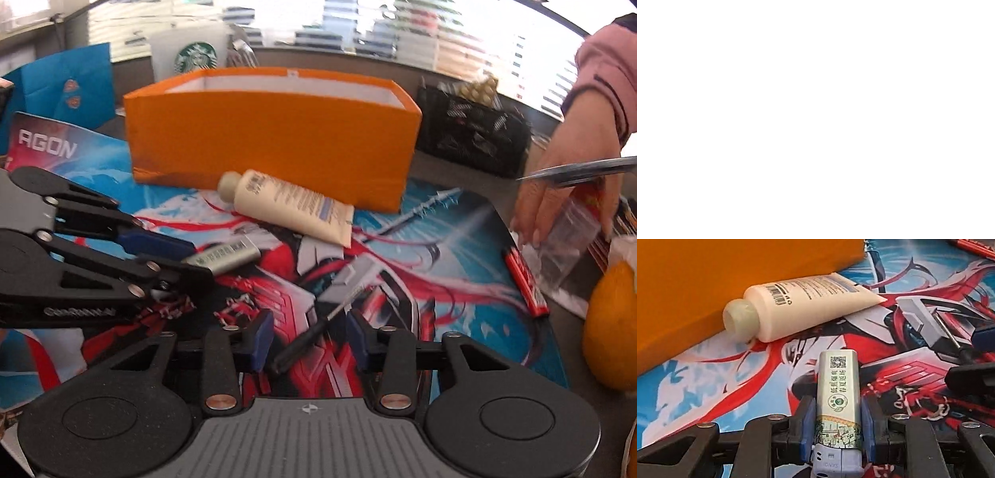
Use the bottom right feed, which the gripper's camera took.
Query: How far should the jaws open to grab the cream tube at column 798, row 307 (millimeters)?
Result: 36mm
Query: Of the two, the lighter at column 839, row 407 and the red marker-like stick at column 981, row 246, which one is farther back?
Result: The red marker-like stick
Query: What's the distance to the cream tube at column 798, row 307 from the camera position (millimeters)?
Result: 210mm
